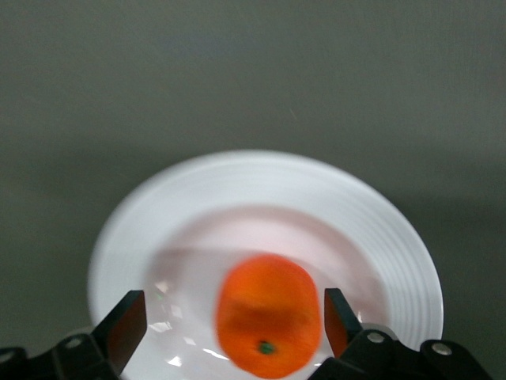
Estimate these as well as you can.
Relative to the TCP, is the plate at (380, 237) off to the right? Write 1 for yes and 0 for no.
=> 1
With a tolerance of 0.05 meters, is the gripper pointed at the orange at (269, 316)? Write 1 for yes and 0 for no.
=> 1
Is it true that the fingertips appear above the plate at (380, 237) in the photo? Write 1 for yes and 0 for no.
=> 0
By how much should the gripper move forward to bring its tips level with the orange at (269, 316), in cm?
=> 0.6 centimeters
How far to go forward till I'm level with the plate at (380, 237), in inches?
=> 0.9 inches
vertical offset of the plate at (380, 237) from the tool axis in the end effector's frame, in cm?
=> 3.4 centimeters up
